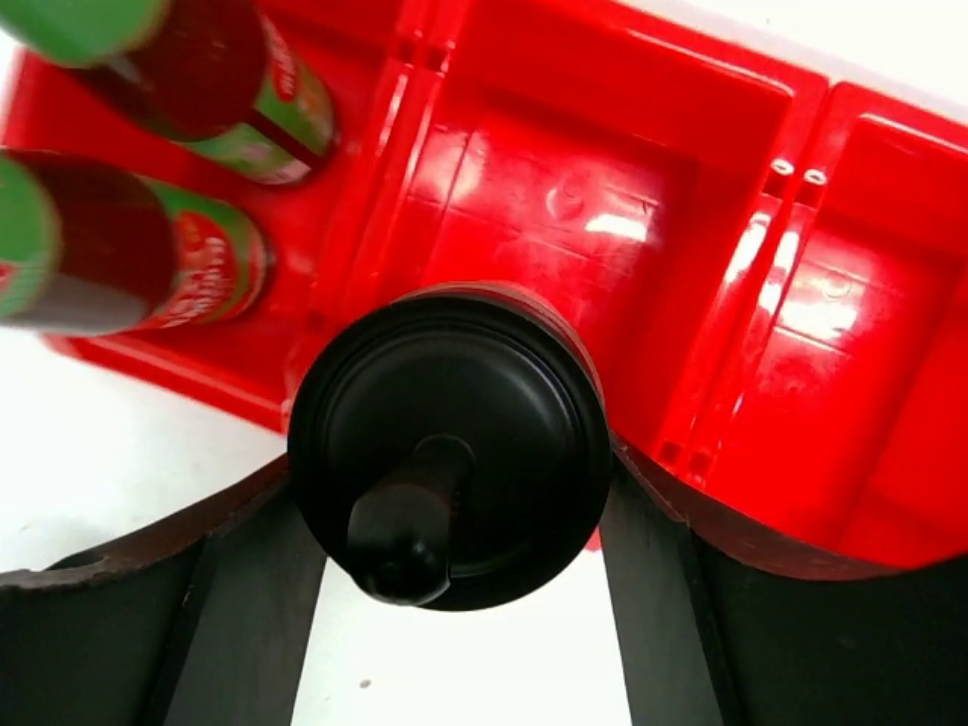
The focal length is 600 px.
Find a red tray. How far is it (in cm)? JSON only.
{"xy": [741, 227], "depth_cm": 18.4}
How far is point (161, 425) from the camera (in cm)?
27.9
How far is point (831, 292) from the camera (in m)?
0.26
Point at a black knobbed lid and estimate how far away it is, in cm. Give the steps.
Location: (451, 446)
Edges: (406, 300), (493, 606)
Span in pixels = sqrt((493 - 406)**2 + (606 - 300)**2) = 318 px
Real span ~ 6.2 cm
Depth = focal length * real span / span in pixels = 600 * 6.2 / 318 = 11.7 cm
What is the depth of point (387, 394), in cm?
11.0
